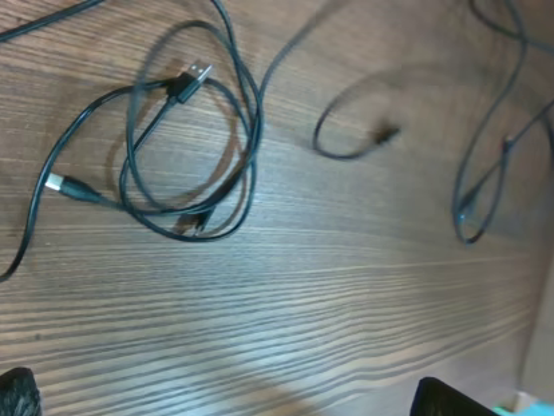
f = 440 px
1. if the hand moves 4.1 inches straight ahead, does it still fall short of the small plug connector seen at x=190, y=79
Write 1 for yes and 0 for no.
1
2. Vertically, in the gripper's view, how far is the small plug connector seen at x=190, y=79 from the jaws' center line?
In end-effector coordinates, the vertical delta from the gripper's pointing axis to the small plug connector seen at x=190, y=79 is 1.8 inches up.
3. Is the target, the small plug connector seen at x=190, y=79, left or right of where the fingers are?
To center on the small plug connector seen at x=190, y=79, the arm must translate left.
